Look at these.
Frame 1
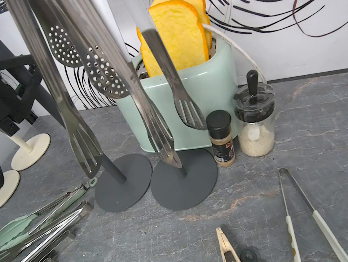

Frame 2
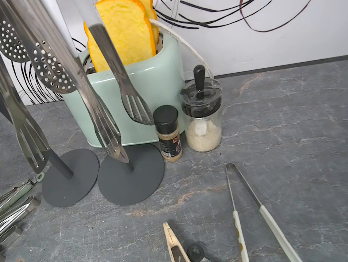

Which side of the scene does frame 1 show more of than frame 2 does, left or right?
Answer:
Left
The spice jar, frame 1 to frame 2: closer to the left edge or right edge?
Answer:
Left edge
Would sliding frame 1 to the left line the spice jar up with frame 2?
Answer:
Yes
